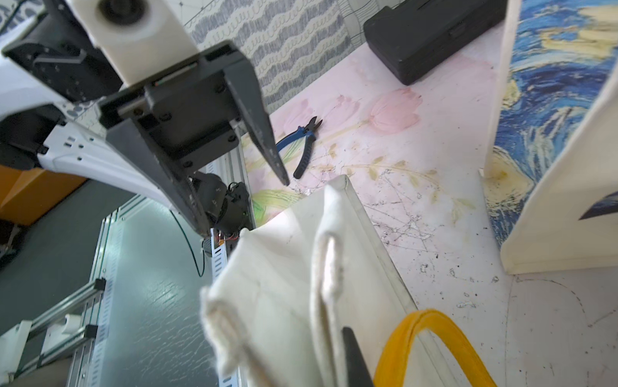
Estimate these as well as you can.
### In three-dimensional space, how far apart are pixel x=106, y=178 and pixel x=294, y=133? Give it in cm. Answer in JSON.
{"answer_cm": 36.4}

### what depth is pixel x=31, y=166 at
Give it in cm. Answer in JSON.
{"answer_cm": 38.8}

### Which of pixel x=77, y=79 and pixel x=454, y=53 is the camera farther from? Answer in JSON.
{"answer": "pixel x=454, y=53"}

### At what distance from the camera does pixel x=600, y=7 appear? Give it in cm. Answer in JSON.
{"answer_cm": 15.3}

